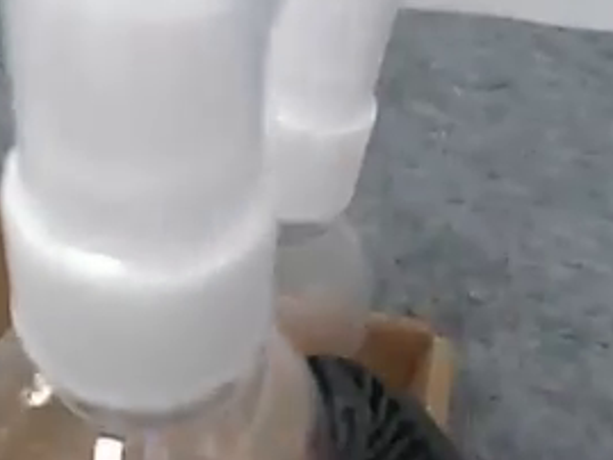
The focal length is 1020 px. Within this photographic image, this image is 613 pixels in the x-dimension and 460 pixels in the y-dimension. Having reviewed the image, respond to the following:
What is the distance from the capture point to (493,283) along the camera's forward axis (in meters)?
0.307

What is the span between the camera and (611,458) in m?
0.271

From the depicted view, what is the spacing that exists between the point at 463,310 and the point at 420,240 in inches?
1.07

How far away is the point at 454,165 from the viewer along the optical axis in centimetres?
33.9

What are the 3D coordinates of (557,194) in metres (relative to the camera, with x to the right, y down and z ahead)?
(0.078, -0.011, 0.336)

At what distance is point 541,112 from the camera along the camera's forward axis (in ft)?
1.192

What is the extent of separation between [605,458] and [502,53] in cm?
16.4

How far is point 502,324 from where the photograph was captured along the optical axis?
297 mm

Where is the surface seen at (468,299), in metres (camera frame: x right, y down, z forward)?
(0.045, 0.020, 0.301)

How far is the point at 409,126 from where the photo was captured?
35.0 centimetres

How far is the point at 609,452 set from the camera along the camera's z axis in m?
0.273

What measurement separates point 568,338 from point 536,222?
0.143 feet

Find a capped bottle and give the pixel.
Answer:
(140,288)

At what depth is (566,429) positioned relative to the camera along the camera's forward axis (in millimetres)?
275
